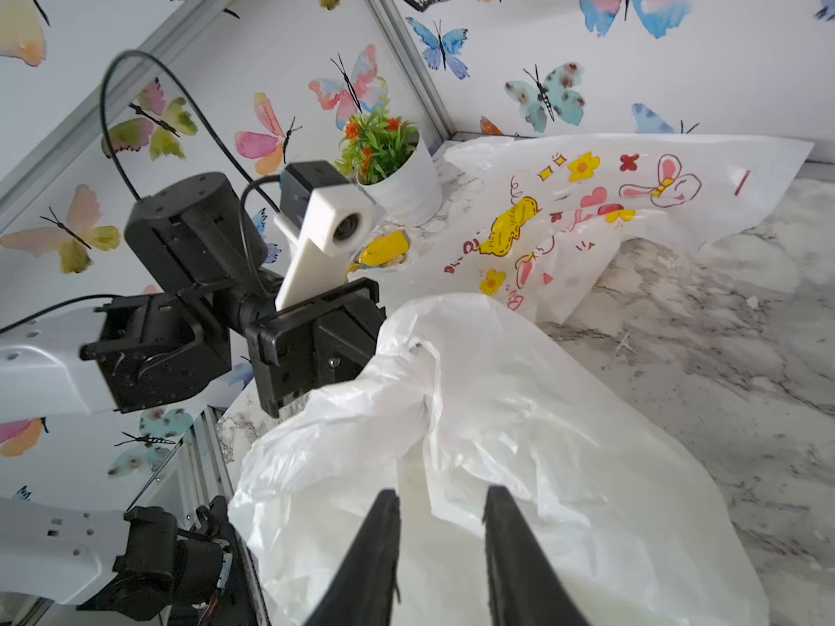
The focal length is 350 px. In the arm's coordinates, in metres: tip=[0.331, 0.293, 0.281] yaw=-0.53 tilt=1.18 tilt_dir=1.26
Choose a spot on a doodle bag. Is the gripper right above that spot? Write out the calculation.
Doodle bag: pixel (585, 192)
Going straight down, the gripper lands at: (591, 573)
Gap right in the image ≈ 0.089 m
Gap up in the image ≈ 0.337 m
Image right, in the arm's axes = (cos(yaw), sin(yaw)) = (cos(-0.53), sin(-0.53)) = (0.863, -0.506)
Image up, in the arm's axes = (-sin(yaw), cos(yaw)) = (0.506, 0.863)
Move = gap right * image right + gap up * image up = 0.089 * (0.863, -0.506) + 0.337 * (0.506, 0.863) = (0.247, 0.246) m
Goal = tip + move = (0.331, 0.293) + (0.247, 0.246) = (0.578, 0.539) m
Distance to move = sqrt(0.247^2 + 0.246^2) = 0.349 m
Lined up (within 0.02 m)? 0.349 >= 0.02, so no
